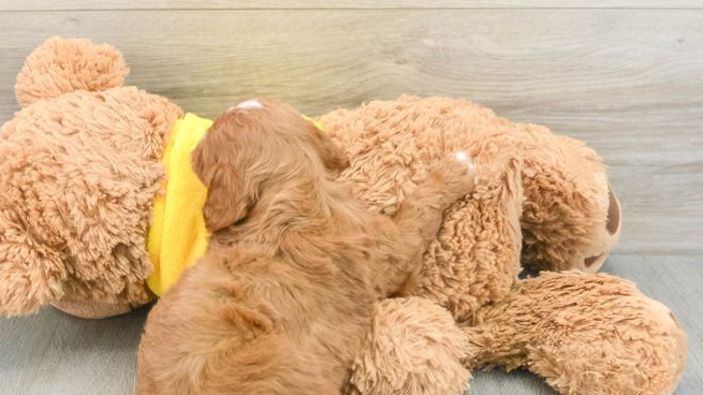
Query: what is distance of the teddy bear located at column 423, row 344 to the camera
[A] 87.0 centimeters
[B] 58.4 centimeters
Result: B
